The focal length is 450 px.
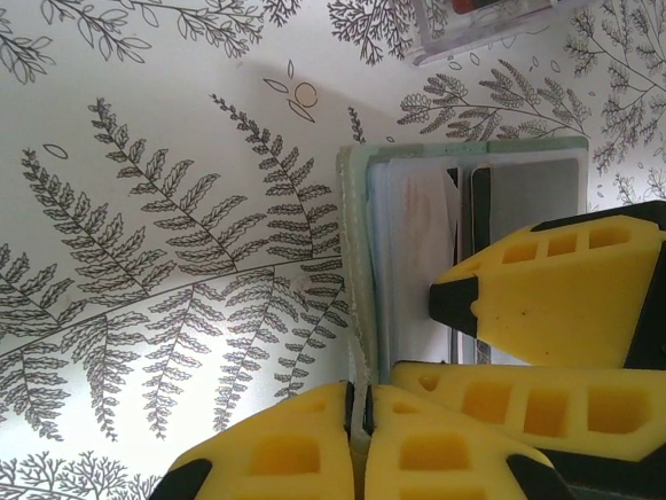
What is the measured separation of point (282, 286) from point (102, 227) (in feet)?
0.174

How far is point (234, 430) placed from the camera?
0.072m

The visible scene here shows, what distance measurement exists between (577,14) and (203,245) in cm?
18.5

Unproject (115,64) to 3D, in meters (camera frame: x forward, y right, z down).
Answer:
(0.111, -0.054, -0.046)

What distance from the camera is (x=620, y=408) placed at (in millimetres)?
78

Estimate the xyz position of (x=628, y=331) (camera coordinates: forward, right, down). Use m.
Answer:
(0.118, 0.080, 0.022)

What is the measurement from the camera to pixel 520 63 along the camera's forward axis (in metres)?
0.176

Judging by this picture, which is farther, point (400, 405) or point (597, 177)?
point (597, 177)

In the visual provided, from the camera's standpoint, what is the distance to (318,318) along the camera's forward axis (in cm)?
14.9

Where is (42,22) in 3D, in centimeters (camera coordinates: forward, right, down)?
(10.3, -6.6, -5.2)

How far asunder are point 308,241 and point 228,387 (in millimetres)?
51

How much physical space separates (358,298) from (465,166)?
0.273 ft

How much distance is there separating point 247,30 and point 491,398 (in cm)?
11.3

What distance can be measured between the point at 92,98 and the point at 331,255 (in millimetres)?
80

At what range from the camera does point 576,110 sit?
19.6 cm

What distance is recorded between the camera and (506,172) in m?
0.170

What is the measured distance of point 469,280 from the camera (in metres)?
0.130

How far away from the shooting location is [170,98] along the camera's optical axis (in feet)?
0.386

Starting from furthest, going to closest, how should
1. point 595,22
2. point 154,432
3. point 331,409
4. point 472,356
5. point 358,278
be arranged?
1. point 595,22
2. point 472,356
3. point 154,432
4. point 358,278
5. point 331,409

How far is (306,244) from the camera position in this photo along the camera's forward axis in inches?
5.63

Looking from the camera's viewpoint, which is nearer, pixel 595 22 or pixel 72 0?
pixel 72 0

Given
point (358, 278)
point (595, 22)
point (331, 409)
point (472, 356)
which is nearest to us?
point (331, 409)

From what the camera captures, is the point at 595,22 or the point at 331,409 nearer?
the point at 331,409
